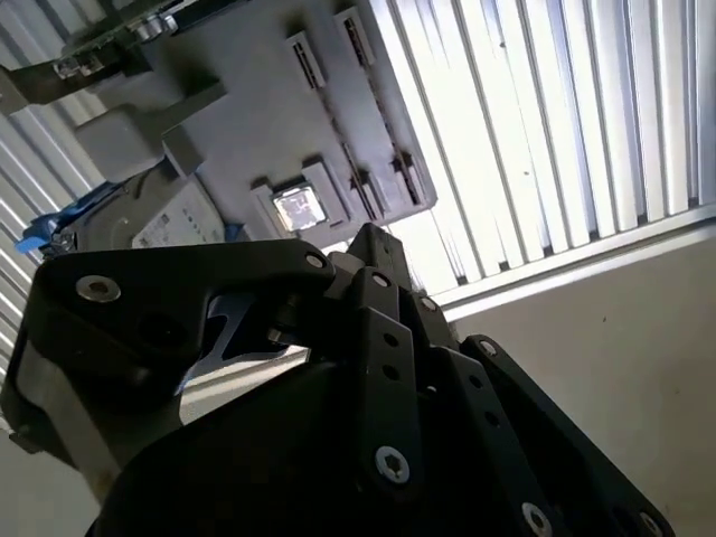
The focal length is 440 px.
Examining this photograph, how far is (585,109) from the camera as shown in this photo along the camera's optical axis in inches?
12.86

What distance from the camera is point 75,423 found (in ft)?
0.22

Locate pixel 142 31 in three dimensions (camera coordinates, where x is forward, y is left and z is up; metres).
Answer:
(0.240, 0.117, 0.129)

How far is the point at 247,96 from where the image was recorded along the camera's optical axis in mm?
320

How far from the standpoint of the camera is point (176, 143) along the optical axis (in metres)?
0.32

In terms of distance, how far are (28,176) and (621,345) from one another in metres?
0.58

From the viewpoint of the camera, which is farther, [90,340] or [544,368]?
[544,368]

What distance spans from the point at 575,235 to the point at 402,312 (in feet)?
1.04

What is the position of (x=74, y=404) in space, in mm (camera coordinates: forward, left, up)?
(67, 43, -21)

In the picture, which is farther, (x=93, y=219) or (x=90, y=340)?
(x=93, y=219)

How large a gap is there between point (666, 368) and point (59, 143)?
0.62 metres

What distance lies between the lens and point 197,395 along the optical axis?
0.49m

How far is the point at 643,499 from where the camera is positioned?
0.270 ft

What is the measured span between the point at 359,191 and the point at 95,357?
0.919 feet

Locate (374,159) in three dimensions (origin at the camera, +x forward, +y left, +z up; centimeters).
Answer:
(34.2, -1.3, 8.4)

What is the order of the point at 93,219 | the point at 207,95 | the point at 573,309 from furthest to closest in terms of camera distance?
the point at 573,309, the point at 207,95, the point at 93,219

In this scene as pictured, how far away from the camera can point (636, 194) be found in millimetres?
364

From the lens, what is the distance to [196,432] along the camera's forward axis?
62mm

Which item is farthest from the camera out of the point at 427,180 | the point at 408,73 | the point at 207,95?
the point at 427,180

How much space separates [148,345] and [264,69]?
287mm

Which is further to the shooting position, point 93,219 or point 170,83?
point 170,83

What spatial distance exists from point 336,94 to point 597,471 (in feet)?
0.96

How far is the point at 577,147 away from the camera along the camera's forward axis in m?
0.34
